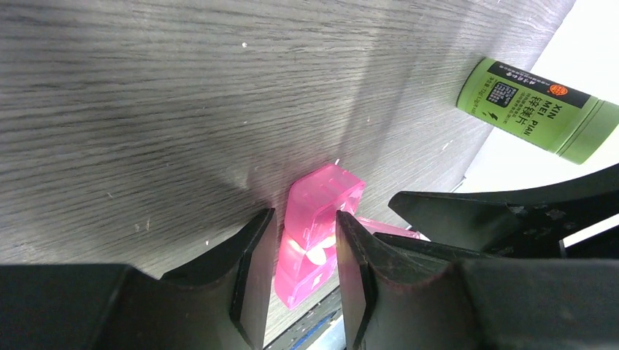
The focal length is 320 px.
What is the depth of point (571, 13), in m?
0.484
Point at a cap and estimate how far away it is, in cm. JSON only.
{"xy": [600, 123], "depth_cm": 21.9}
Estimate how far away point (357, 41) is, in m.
0.127
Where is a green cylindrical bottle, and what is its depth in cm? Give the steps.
Position in the image: (560, 118)
Edges: (526, 140), (550, 81)
Span in pixels = √((550 - 526)² + (140 - 81)²) = 64 px
Actual span ≈ 4.7 cm
Distance from the camera = focal length × actual span / span in pixels = 320 × 4.7 / 64 = 23.5 cm
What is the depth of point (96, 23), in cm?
6.2
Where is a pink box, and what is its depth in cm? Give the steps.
Position in the image: (328, 191)
Edges: (288, 232), (350, 172)
Span in pixels = √((350 - 288)² + (232 - 172)²) = 86 px
Actual span ≈ 4.2 cm
Distance from the camera = focal length × actual span / span in pixels = 320 × 4.2 / 86 = 15.6 cm
